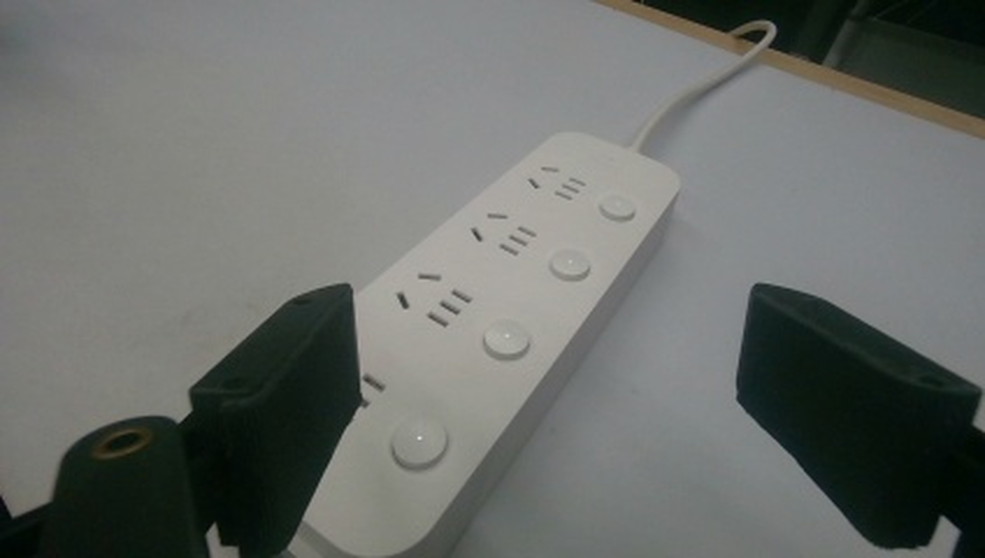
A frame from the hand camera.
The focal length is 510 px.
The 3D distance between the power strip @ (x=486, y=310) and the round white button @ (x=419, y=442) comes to 0.051 metres.
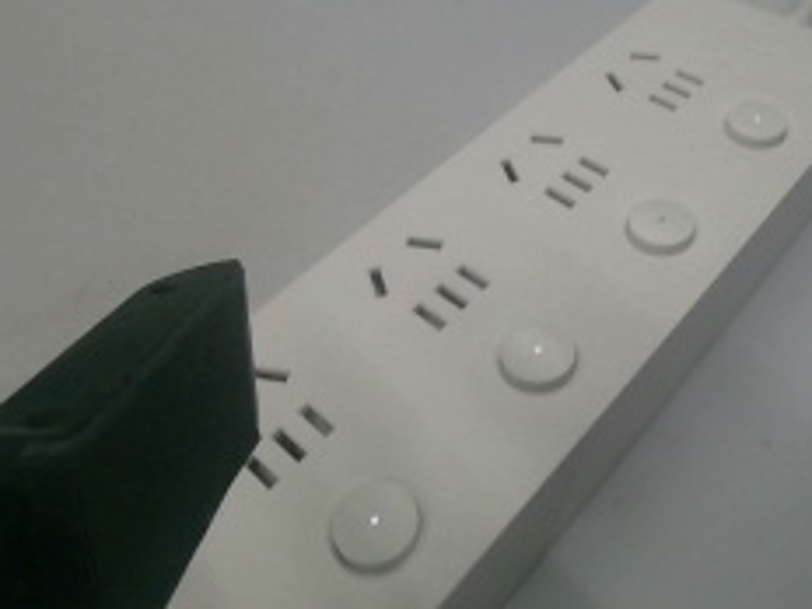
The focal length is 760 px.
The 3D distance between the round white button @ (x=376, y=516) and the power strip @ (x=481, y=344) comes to 0.038 metres.
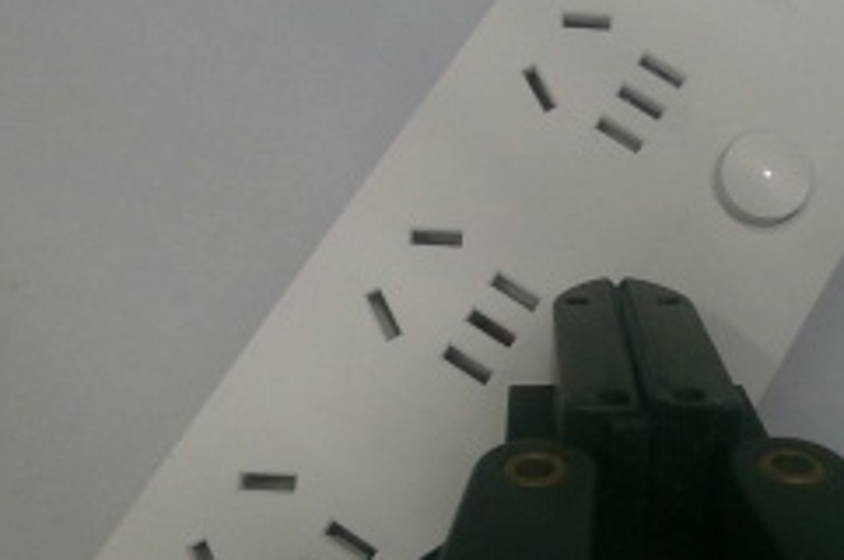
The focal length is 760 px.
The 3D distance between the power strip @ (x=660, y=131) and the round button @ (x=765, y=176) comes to 0.017 metres.
